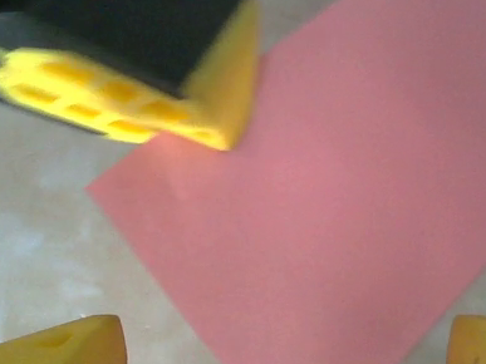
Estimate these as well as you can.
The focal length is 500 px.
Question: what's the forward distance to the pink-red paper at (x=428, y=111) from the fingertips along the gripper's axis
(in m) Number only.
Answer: 0.10

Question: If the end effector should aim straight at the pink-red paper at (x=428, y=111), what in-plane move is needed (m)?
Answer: 0.05 to the right, 0.01 up

